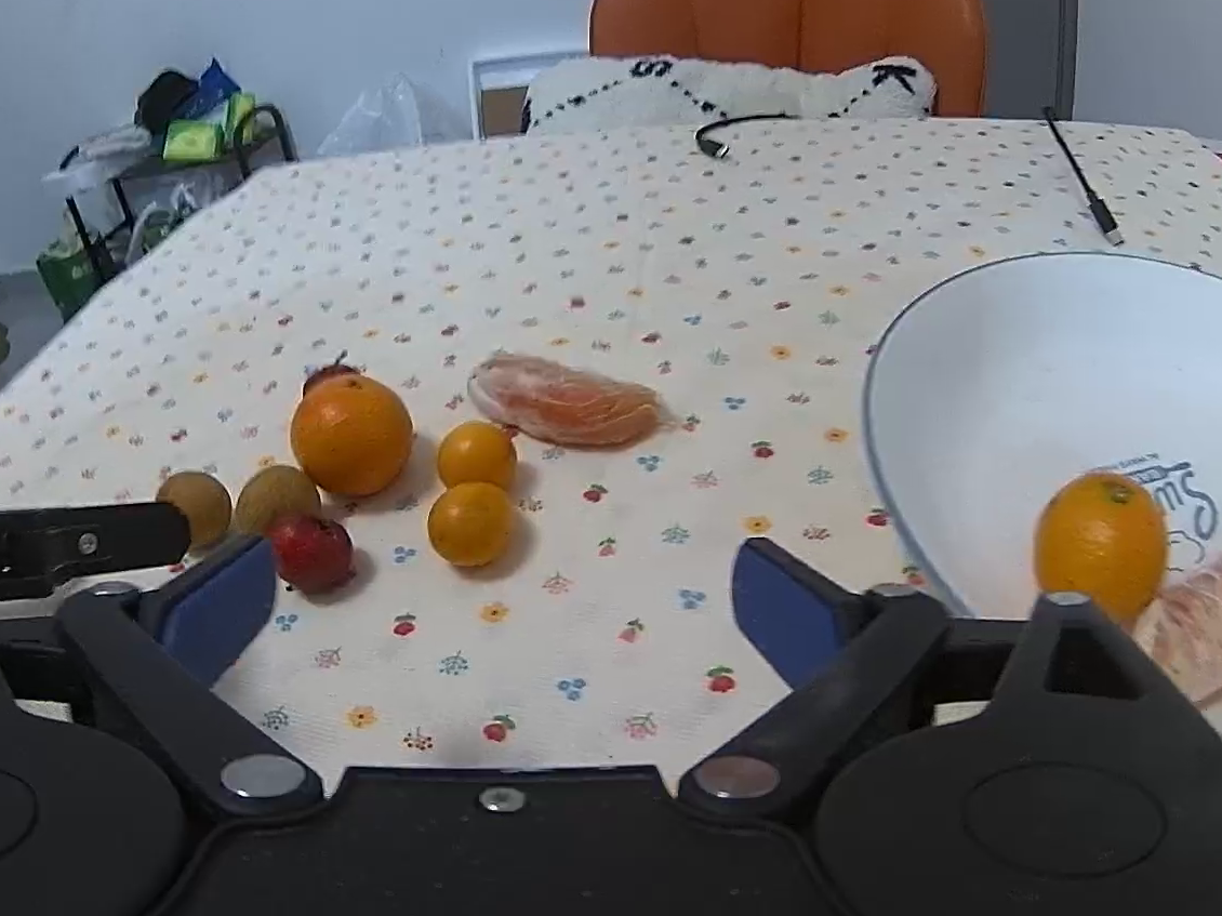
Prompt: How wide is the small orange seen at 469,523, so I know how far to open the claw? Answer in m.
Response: 0.024 m

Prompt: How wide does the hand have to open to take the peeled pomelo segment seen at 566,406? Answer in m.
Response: 0.025 m

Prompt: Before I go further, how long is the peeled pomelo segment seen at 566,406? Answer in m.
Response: 0.068 m

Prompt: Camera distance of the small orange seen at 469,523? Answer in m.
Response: 0.225 m

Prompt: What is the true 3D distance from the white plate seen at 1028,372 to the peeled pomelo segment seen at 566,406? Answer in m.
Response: 0.161 m

